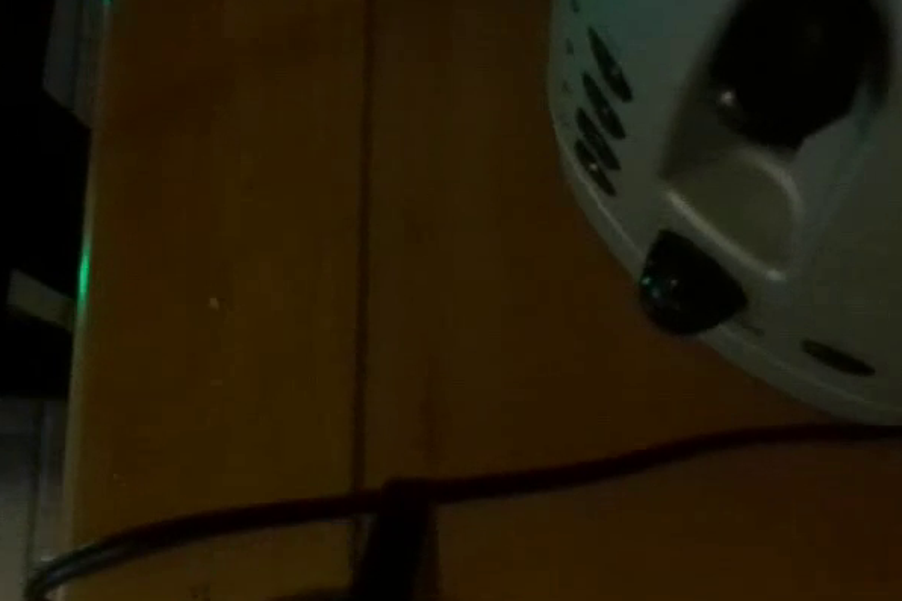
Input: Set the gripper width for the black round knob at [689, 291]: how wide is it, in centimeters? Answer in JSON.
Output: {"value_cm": 2.1}
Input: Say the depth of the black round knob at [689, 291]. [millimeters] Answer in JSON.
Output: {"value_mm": 236}
